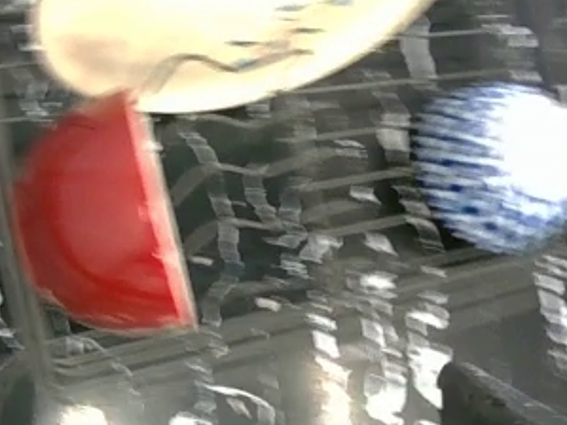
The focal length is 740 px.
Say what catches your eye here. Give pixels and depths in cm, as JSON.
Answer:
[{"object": "red bowl", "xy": [97, 226], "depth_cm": 29.4}]

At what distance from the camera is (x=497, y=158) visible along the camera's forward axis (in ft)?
1.494

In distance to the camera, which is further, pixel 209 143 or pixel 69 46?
pixel 209 143

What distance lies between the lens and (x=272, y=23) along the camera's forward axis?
0.391 m

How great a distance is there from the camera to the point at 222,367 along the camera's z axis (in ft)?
1.387

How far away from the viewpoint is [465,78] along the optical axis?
54.9 cm

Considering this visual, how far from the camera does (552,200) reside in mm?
466

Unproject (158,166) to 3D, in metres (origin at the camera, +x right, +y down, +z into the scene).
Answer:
(-0.074, -0.027, 0.436)

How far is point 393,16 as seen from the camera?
420 millimetres

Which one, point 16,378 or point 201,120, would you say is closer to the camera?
point 16,378

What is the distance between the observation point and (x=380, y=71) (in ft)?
1.702

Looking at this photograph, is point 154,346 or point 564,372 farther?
point 564,372

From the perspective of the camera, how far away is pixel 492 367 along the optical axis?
0.501 metres

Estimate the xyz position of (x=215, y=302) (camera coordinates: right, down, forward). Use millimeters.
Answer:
(-40, 53, 430)

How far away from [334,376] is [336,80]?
194 mm

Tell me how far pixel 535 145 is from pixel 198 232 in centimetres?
20.9

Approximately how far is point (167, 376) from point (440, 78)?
28.8 cm

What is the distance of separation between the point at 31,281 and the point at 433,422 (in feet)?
0.918
